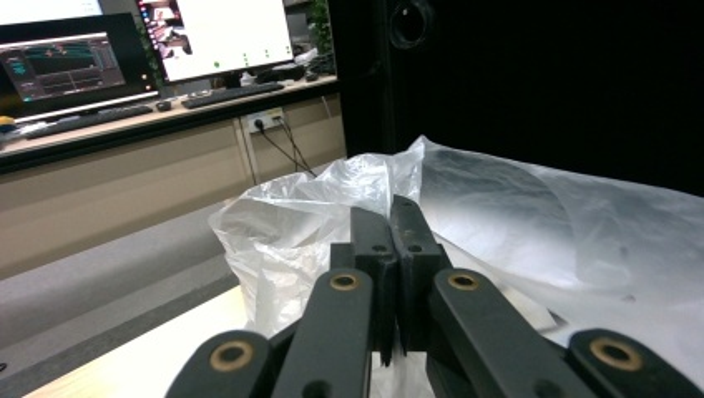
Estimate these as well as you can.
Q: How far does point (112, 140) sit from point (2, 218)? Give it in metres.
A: 0.650 m
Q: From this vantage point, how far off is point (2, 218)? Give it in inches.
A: 47.0 in
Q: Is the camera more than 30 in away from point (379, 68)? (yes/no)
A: Yes
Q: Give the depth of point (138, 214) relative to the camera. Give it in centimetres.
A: 146.7 cm
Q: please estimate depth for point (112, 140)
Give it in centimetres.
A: 91.8 cm
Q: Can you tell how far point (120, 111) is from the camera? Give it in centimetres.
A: 151.1 cm
